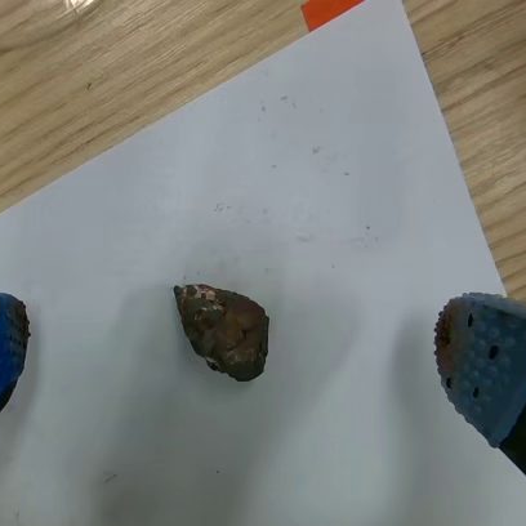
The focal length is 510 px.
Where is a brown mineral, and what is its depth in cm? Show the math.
Pixel: (224, 322)
Edge pixels: (182, 323), (267, 344)
Size in pixels = √((267 − 182)² + (344 − 323)²) = 88 px
Physical size ≈ 1.9 cm
Depth = focal length × physical size / size in pixels = 510 × 1.9 / 88 = 11.0 cm
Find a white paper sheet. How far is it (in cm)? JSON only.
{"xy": [141, 486], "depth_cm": 14.3}
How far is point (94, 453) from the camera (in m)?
0.139
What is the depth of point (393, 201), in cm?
12.8
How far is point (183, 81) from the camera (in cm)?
11.7
